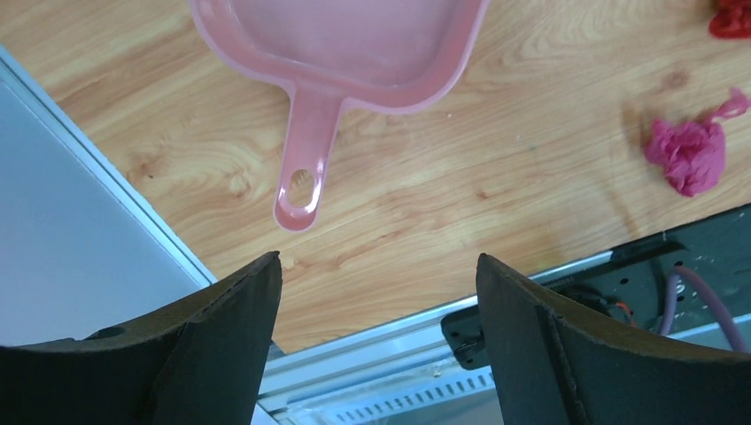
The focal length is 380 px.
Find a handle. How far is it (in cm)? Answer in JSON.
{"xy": [316, 105], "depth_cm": 20.8}
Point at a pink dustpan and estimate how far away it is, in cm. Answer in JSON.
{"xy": [355, 53], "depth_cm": 21.7}
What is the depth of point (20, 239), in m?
0.234
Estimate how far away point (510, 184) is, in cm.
26.3
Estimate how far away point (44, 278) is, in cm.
23.9
